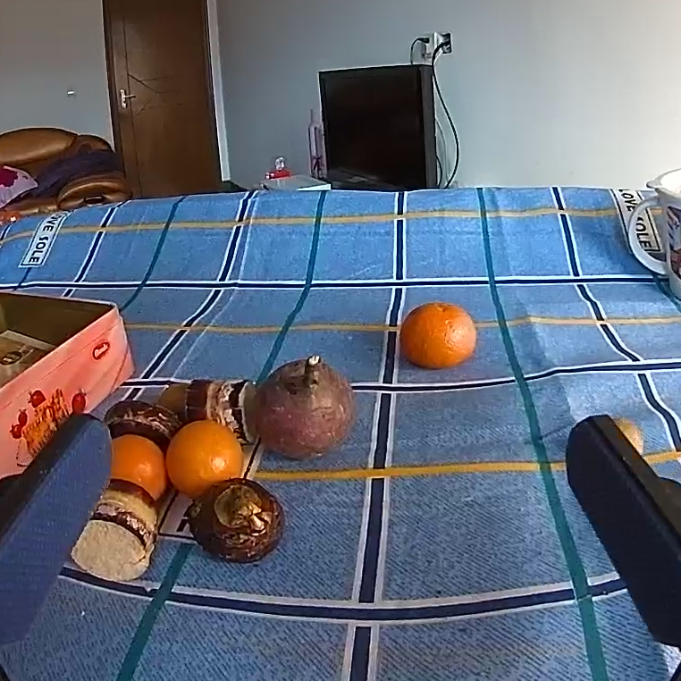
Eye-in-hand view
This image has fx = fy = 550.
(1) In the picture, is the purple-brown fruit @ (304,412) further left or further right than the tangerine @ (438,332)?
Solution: Left.
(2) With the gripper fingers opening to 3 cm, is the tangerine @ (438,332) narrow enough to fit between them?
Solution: No.
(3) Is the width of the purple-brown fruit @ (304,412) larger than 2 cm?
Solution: Yes.
